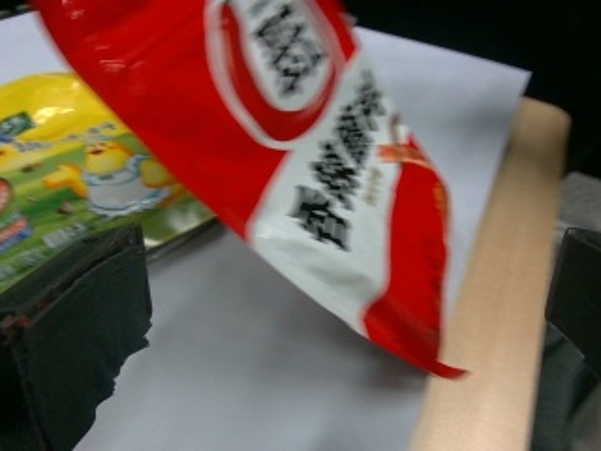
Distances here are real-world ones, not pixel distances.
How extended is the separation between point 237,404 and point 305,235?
80 mm

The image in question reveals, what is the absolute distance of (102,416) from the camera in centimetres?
16.5

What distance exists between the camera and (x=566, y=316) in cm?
8.2

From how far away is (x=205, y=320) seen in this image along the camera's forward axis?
199mm

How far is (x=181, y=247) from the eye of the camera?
0.230 m

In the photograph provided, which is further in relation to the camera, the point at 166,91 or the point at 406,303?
the point at 406,303

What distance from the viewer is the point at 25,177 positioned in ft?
0.745

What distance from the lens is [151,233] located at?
0.706 ft

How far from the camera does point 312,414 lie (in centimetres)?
17.1

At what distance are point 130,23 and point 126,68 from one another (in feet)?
0.046

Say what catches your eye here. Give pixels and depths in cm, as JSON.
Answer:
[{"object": "packet", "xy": [325, 141], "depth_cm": 17.6}]

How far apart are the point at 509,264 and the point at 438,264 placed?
3.30 inches

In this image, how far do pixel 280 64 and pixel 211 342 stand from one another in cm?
12.6

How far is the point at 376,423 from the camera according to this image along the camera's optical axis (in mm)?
171

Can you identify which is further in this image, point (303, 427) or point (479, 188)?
point (479, 188)

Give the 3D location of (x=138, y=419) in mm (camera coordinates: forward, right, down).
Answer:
(165, -65, 78)

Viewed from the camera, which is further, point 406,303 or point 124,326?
point 406,303

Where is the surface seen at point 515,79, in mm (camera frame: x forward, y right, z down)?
(418, 225, -152)
